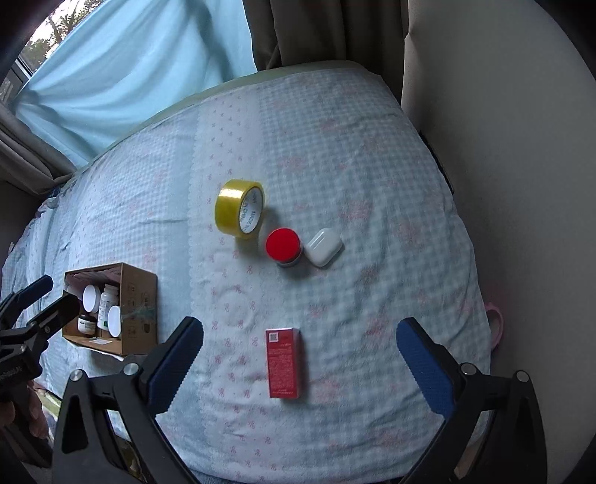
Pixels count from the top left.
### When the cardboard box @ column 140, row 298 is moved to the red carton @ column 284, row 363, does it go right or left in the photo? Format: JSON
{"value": "right"}

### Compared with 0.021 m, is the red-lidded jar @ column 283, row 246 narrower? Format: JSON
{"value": false}

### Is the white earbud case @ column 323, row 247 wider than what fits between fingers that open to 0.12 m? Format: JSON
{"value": false}

